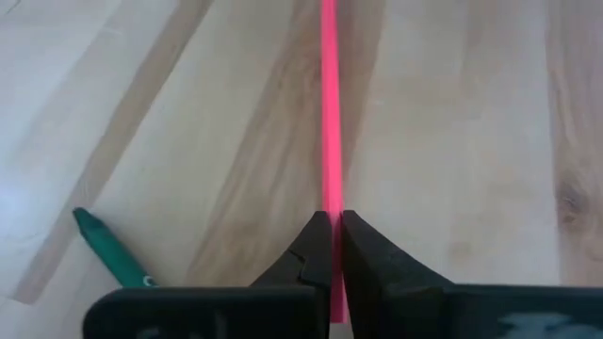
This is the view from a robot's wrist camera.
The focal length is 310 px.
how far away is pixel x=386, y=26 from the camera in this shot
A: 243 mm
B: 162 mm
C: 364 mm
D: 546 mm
B
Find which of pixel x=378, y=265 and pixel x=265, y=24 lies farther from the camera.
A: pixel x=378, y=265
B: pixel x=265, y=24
B
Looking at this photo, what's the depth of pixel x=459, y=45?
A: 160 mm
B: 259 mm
A
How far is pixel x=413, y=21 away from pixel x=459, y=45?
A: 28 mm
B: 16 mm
A
